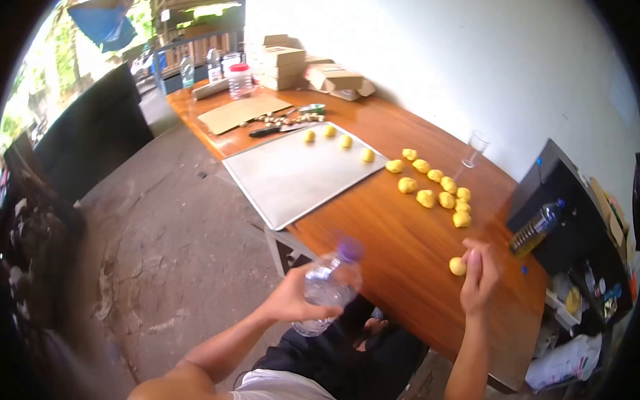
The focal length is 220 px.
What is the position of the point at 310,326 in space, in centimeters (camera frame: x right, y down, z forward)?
(-1.7, 22.2, 33.1)

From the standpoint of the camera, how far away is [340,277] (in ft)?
1.135

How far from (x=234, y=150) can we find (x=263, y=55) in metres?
0.668

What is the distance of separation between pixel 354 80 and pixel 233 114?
0.599 metres

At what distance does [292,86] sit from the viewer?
107.0 cm

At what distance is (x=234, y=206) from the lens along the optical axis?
1.528 metres

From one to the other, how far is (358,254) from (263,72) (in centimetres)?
113.1

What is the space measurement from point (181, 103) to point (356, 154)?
3.505 feet

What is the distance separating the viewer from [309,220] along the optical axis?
0.517 m

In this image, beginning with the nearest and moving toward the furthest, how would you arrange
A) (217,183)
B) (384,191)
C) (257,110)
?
(384,191) < (257,110) < (217,183)

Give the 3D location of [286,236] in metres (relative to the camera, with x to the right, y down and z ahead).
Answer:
(-0.122, 0.132, 0.768)

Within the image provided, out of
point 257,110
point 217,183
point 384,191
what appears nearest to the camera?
point 384,191

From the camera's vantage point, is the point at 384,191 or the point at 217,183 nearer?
the point at 384,191

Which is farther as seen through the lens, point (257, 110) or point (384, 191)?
point (257, 110)

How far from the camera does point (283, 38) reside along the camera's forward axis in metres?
1.148

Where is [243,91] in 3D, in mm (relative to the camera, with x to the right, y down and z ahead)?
(-401, -570, 974)

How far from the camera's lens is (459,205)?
0.564 m

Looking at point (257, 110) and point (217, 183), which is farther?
point (217, 183)

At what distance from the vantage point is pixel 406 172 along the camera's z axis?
676 mm

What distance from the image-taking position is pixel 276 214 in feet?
1.687

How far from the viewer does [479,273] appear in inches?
9.01

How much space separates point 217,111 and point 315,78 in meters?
0.495

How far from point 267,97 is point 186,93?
0.563 metres
